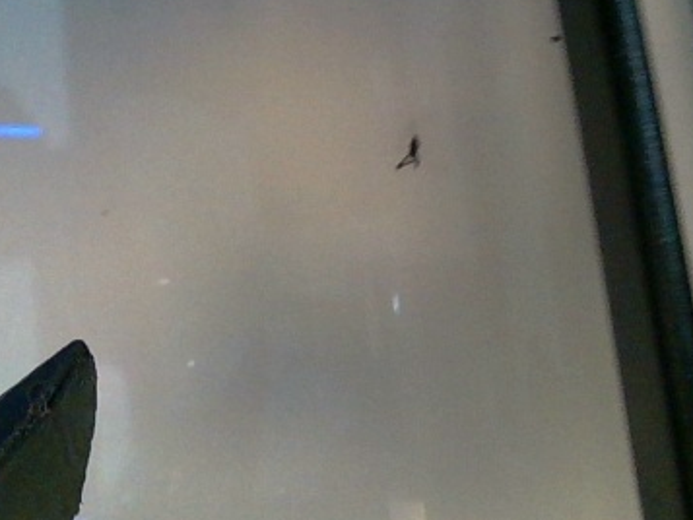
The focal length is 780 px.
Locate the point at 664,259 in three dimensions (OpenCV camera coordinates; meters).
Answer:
(0.042, 0.000, 0.103)

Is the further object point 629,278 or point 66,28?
point 66,28

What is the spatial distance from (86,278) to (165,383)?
44mm

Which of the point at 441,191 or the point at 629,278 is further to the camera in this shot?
the point at 441,191

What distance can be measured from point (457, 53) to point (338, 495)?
0.164 meters

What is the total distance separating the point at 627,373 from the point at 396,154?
17.7 cm

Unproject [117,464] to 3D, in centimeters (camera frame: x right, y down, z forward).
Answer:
(-7.4, 6.6, 25.5)

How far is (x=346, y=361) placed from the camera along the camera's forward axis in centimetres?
27.0

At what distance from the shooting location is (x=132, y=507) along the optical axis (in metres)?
0.254

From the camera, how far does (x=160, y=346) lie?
0.854ft

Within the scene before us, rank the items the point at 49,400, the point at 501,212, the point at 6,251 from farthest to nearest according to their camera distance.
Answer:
the point at 501,212 → the point at 6,251 → the point at 49,400

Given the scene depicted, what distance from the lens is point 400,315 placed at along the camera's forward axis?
274 millimetres

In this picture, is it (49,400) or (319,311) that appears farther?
(319,311)

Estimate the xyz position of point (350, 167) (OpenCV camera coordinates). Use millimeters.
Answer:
(1, -33, 276)

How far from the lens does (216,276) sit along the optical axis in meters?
0.265

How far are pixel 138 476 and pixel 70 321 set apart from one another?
2.17 inches

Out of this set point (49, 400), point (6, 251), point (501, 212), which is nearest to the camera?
point (49, 400)

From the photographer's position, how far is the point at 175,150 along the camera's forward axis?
267 millimetres

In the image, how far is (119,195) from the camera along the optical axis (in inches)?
10.33

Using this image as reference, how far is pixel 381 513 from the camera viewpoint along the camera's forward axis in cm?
26.8

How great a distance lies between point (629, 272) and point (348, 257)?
171 mm

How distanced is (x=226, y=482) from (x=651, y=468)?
17.7cm

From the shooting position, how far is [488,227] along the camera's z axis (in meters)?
0.282
